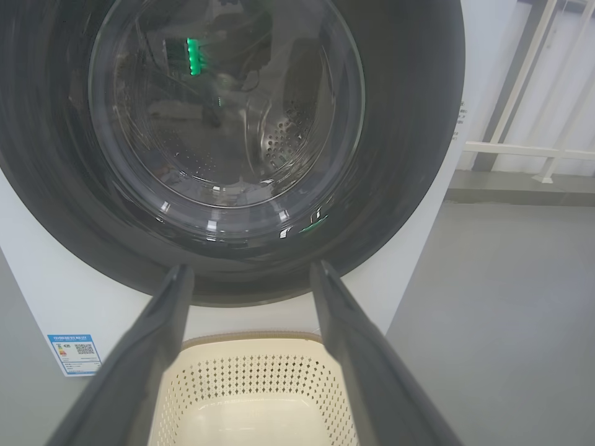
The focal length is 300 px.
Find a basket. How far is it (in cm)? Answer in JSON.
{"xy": [253, 391], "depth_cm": 55.2}
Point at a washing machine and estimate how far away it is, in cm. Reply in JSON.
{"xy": [330, 95], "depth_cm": 34.0}
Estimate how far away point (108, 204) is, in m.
0.35
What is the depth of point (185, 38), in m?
0.30
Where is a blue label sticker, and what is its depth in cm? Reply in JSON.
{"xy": [74, 345], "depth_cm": 49.2}
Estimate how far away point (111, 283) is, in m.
0.43
